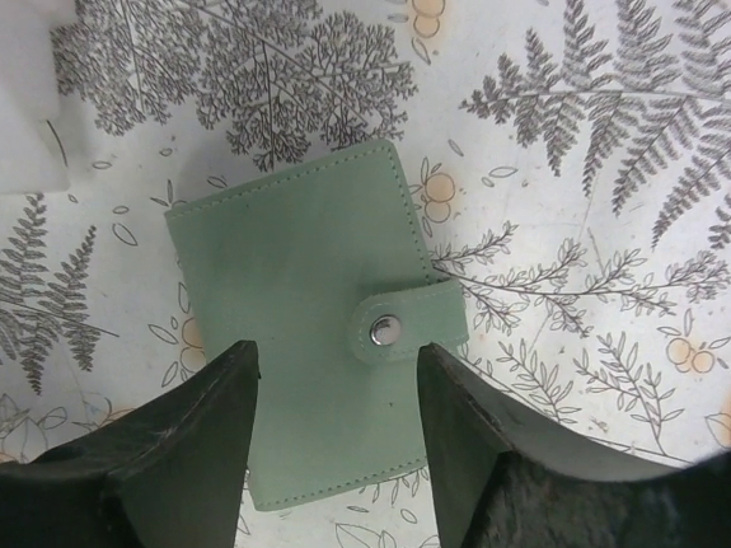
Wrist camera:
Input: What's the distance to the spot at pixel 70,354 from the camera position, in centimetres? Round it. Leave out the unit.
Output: 18
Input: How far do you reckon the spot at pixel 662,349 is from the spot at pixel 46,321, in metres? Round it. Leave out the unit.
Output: 0.22
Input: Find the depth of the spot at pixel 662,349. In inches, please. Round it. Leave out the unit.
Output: 8
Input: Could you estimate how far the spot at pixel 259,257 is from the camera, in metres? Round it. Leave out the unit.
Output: 0.17
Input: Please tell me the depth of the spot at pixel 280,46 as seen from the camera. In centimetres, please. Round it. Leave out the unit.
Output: 18
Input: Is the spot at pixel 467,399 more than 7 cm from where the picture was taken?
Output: yes
